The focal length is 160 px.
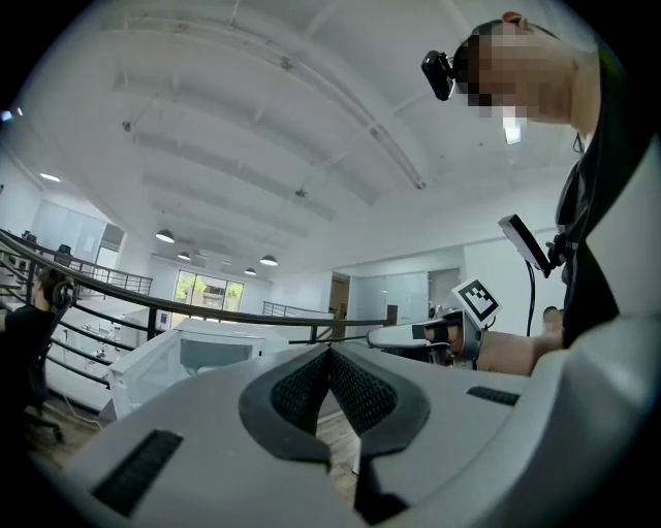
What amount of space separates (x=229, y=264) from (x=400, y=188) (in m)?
6.90

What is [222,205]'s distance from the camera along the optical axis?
12.814 feet

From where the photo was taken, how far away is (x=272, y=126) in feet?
6.48

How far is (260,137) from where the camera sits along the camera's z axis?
2.04m

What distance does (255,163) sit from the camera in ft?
9.29

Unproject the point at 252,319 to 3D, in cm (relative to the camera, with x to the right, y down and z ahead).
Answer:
(-72.3, 51.1, 130.1)

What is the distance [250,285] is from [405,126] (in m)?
7.25

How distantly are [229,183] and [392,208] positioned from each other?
401.0 centimetres

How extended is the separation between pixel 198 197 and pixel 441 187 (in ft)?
19.52

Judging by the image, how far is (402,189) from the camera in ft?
9.97

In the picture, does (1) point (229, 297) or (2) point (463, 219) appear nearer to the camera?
(2) point (463, 219)

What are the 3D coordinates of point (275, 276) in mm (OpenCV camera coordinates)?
(-2426, 574, 6516)

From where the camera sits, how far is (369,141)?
2.14m

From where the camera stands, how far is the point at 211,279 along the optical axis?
5.77m

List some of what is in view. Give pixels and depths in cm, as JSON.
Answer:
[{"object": "microwave", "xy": [212, 352], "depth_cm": 58.5}]

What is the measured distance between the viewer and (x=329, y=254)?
425.8 centimetres

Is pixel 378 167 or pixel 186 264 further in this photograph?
pixel 186 264

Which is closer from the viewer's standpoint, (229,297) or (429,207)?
(429,207)
